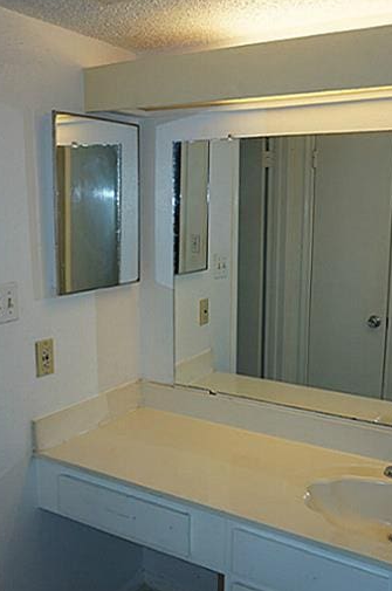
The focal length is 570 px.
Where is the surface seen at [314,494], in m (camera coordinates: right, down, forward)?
(0.33, 0.56, 1.58)

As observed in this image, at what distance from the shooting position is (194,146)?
6.64 ft

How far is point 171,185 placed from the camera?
6.84 feet

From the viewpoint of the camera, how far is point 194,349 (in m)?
2.14

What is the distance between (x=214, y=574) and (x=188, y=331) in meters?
0.97

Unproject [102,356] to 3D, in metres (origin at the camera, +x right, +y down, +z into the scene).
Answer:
(-0.33, 0.22, 2.05)

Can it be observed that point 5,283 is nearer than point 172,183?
Yes

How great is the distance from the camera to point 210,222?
2069mm

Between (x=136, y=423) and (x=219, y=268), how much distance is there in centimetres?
63

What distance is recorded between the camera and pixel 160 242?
2.12m

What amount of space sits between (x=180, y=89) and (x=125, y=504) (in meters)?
1.20

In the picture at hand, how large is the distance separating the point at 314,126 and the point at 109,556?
68.4 inches

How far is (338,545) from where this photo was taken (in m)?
1.30

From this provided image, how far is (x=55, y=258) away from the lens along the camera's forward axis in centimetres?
180

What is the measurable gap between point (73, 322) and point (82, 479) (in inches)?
20.0

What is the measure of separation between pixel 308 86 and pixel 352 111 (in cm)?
30

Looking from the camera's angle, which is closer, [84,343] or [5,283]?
[5,283]

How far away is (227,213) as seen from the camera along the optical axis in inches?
80.1

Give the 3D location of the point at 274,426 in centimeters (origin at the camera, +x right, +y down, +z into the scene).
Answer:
(26, 44, 191)

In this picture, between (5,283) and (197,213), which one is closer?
(5,283)

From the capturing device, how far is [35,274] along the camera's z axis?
1.77 m
